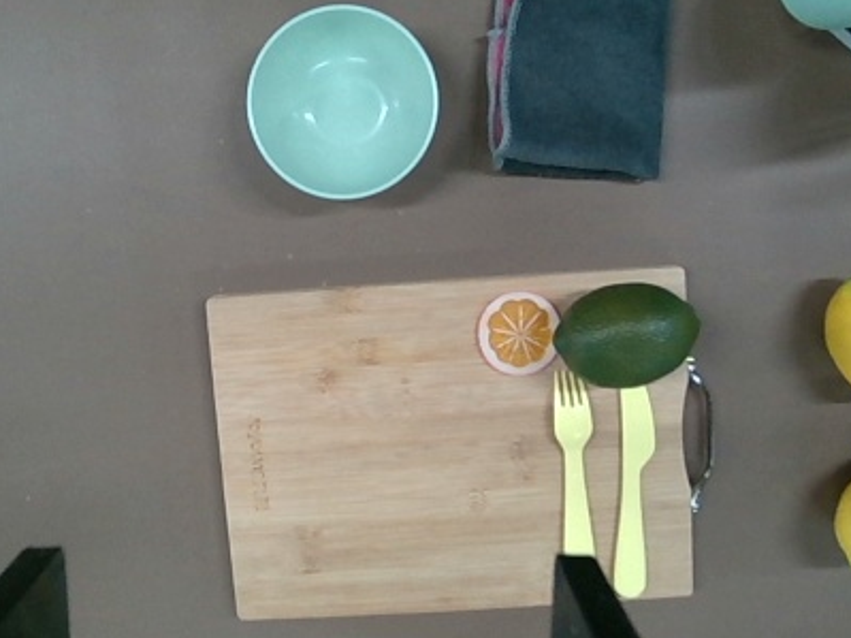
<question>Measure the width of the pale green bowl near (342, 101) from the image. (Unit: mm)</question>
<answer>Approx. 123 millimeters</answer>
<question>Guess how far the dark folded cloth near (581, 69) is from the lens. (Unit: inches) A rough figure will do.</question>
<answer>Approx. 21 inches</answer>
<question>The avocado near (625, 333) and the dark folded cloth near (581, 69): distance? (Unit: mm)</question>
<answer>Approx. 177 millimeters</answer>
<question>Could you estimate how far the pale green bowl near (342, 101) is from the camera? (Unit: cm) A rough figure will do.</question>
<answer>Approx. 56 centimeters</answer>
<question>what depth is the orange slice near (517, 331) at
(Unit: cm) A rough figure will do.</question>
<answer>Approx. 56 centimeters</answer>
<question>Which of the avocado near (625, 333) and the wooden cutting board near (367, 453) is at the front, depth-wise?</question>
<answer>The avocado</answer>
